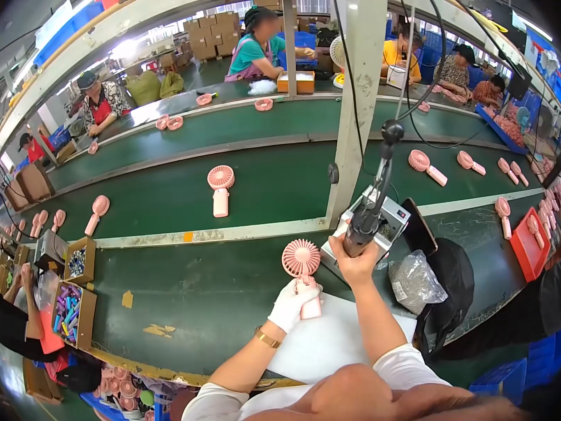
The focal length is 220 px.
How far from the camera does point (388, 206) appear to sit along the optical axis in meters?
0.436

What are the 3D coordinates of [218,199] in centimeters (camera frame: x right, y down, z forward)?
(-18.8, -3.4, 63.9)

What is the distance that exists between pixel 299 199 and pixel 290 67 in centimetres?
68.1

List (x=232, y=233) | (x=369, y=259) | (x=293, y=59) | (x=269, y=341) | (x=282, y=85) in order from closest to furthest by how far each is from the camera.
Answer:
(x=369, y=259), (x=269, y=341), (x=232, y=233), (x=293, y=59), (x=282, y=85)

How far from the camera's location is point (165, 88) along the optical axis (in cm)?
257.1

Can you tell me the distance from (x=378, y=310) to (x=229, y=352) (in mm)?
338

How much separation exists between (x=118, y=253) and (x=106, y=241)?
0.095 m

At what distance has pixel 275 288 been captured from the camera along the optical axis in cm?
50.4

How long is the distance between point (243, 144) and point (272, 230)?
404 millimetres

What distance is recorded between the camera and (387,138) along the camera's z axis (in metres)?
0.164

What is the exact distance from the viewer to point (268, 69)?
1156mm

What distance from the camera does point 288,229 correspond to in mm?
579

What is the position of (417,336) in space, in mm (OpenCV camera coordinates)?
(345, 309, 383)

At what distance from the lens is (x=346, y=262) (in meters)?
0.333

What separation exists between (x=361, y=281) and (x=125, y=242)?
2.289 feet

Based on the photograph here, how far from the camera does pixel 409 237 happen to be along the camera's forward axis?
0.528m

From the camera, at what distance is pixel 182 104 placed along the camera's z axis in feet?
3.635

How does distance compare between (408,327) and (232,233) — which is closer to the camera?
(408,327)

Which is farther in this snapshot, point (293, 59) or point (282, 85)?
point (282, 85)

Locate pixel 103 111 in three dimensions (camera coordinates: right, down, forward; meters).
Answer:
(-1.487, -0.848, 1.212)

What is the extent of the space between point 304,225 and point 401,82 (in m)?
1.169

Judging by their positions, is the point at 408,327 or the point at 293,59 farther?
the point at 293,59

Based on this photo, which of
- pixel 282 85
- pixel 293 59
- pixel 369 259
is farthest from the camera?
pixel 282 85
